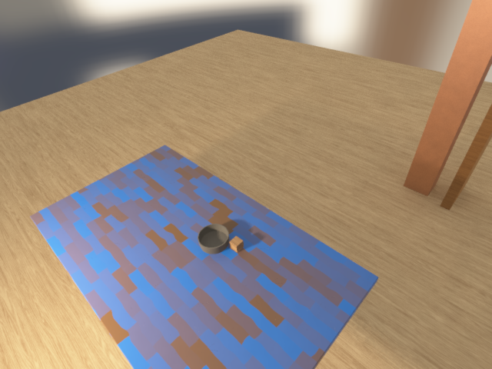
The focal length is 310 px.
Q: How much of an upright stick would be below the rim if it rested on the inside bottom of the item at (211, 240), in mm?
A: 35 mm.
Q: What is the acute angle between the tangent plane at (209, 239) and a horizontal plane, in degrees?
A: 0°.
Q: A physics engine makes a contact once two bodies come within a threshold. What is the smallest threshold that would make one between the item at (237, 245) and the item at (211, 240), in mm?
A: 10 mm.
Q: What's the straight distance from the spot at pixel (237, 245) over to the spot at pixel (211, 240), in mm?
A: 124 mm.
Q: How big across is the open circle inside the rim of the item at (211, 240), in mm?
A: 111 mm.
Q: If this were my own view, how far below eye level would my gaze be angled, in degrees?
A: 41°.
